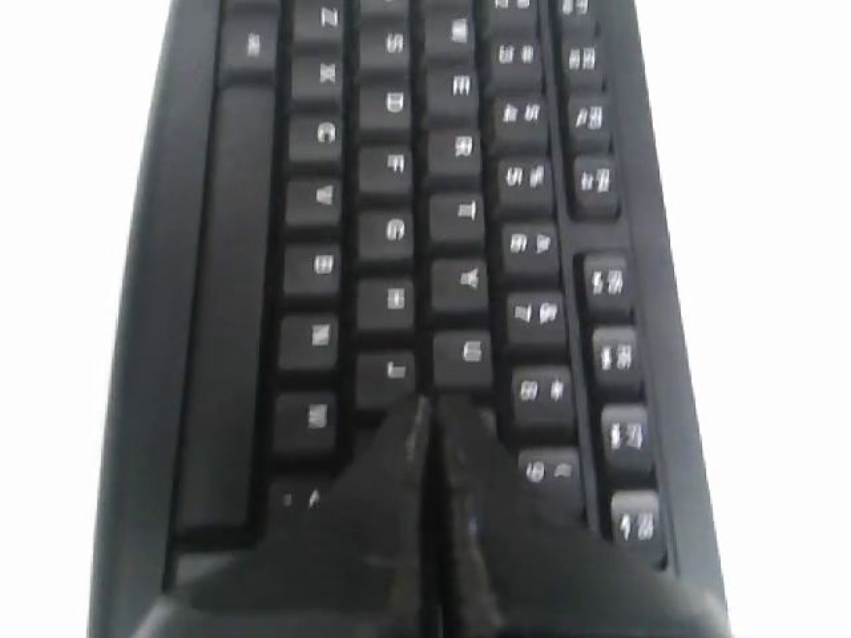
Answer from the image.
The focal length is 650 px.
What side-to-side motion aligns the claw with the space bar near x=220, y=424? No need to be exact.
left 5 cm
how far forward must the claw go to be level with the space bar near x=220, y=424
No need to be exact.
3 cm
